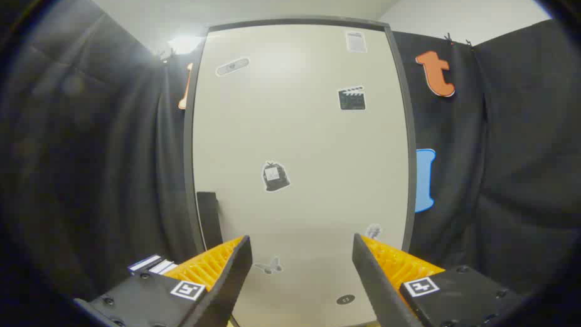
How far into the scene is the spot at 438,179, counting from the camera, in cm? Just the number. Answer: 69.1
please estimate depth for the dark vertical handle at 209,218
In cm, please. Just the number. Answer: 28.3
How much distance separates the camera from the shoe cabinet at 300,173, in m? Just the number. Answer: 0.298
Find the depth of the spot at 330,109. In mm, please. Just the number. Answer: 293
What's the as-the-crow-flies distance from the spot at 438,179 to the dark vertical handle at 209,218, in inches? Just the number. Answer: 32.9
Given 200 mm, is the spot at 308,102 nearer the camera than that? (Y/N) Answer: N
